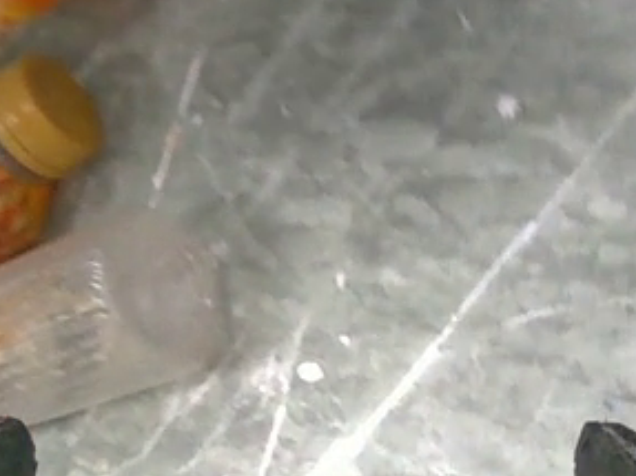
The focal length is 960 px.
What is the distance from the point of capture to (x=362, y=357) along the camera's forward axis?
0.275 metres

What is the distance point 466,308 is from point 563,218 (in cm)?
3.5

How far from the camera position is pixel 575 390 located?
238 mm

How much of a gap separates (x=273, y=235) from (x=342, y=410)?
60 millimetres

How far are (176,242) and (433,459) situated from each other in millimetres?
104

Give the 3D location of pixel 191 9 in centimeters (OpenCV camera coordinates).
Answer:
(-4.3, -7.7, 33.6)

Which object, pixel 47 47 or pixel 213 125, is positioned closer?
pixel 213 125

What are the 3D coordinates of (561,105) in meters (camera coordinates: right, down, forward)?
(0.064, -0.034, 0.252)

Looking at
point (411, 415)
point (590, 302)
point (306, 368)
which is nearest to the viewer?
point (590, 302)

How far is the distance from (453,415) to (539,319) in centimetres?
3.5

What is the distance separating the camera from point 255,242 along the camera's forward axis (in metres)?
0.304

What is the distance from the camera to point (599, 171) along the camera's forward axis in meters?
0.244

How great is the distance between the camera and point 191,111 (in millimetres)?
329

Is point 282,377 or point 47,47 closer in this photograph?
point 282,377

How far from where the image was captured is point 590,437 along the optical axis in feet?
0.462

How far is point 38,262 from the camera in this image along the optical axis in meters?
0.288

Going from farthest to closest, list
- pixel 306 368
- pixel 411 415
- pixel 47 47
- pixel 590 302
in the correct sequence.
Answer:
pixel 47 47 > pixel 306 368 > pixel 411 415 > pixel 590 302

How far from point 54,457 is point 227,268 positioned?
0.331ft

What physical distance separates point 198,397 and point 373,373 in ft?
0.219

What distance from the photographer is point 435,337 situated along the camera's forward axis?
26.2 centimetres

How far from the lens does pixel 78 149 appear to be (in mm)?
333

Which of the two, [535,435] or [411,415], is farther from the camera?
[411,415]

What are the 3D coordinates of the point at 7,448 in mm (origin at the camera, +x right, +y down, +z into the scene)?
(-46, 31, 140)
